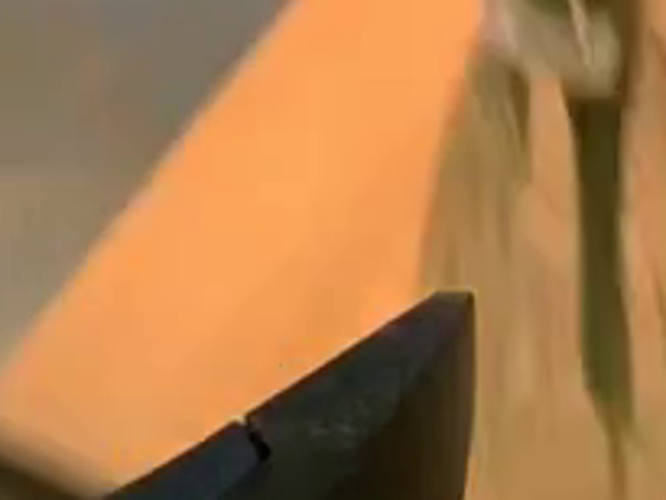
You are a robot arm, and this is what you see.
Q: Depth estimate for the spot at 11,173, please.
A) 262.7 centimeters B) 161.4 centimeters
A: B) 161.4 centimeters
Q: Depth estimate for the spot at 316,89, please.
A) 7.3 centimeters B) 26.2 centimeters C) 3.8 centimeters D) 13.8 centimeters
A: B) 26.2 centimeters
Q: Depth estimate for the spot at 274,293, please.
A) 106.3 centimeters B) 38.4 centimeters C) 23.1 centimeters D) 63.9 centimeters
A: C) 23.1 centimeters
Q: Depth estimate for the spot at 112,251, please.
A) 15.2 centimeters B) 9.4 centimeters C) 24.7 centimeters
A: C) 24.7 centimeters
